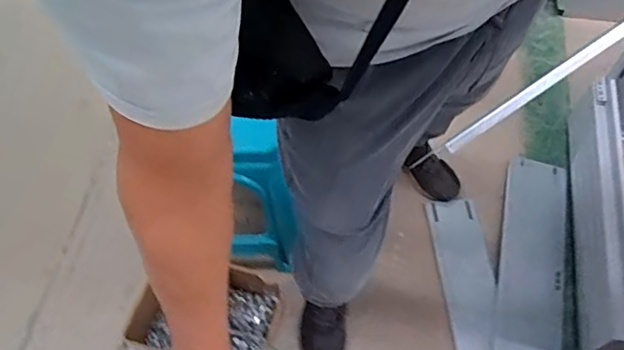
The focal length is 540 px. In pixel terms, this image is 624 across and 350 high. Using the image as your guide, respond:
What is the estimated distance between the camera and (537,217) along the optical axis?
140.1 centimetres

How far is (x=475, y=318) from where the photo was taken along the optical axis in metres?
1.244

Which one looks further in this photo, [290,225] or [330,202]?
[290,225]

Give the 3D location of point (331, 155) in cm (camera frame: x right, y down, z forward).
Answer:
(2.3, -2.1, 62.5)

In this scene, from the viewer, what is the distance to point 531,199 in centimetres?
142.6

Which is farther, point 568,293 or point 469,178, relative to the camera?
point 469,178

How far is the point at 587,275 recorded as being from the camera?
124.2cm

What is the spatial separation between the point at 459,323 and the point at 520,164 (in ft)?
1.576

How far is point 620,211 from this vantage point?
1216 millimetres

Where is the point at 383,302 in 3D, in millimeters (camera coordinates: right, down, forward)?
(170, 302, 1268)

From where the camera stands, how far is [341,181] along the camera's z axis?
63.8 centimetres

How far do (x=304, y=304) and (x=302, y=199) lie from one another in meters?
0.608

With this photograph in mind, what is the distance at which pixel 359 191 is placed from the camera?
64.5cm

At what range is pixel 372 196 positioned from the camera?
0.663 meters

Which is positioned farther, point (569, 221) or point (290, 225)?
point (569, 221)

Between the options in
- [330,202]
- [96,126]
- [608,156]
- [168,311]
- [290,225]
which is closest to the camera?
[168,311]

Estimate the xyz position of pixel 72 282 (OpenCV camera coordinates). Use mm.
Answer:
(-576, 261, 1285)

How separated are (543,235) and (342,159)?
0.944 m

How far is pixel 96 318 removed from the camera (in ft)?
4.118

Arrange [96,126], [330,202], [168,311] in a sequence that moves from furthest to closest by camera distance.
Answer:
[96,126] > [330,202] > [168,311]

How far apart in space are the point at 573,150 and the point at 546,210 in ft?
0.618

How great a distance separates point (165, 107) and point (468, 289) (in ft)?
3.658

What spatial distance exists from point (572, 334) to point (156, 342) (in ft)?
3.131
